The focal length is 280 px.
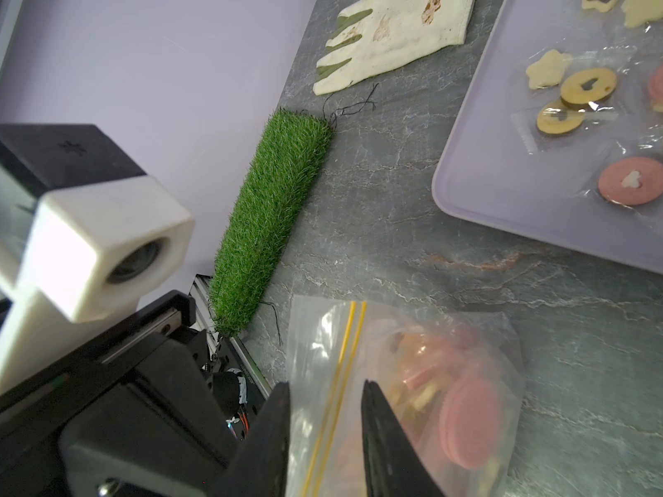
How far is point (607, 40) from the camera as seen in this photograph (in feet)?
0.718

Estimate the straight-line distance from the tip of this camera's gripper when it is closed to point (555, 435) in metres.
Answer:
0.198

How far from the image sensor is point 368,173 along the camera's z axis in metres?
0.361

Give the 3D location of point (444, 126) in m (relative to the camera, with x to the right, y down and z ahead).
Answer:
(0.121, -0.124, 0.302)

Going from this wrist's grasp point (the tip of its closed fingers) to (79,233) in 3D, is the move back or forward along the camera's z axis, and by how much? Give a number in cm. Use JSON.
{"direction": "back", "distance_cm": 3.4}

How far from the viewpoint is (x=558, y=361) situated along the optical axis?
0.204m

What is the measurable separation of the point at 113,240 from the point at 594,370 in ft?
0.886

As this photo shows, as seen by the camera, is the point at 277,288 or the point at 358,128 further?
the point at 277,288

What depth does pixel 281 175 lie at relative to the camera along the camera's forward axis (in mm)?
427

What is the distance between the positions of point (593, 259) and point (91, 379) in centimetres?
29.5

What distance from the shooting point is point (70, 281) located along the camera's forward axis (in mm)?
66

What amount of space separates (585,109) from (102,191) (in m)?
0.299

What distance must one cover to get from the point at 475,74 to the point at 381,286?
222mm

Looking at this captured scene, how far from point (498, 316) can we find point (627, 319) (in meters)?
0.072

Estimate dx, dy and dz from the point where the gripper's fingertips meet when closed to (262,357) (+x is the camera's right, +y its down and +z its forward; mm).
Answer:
(-103, 106, 329)

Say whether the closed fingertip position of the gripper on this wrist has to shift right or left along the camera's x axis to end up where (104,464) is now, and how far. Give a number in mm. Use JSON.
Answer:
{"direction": "left", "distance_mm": 71}

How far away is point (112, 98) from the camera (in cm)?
44.9

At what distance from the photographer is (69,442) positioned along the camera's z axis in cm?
8.7

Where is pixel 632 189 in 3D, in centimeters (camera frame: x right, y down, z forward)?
(19.9, -3.6, 19.0)

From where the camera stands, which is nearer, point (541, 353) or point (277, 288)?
point (541, 353)

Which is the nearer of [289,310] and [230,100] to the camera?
[289,310]

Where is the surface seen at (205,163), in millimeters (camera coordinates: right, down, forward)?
(-265, -167, 571)

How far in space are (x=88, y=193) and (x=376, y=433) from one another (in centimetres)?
9.5

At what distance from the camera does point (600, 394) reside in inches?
7.40

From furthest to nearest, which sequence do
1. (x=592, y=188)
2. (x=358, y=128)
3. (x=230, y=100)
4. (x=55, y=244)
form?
(x=230, y=100) → (x=358, y=128) → (x=592, y=188) → (x=55, y=244)

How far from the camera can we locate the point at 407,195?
0.314m

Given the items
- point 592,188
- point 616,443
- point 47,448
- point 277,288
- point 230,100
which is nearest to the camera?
point 47,448
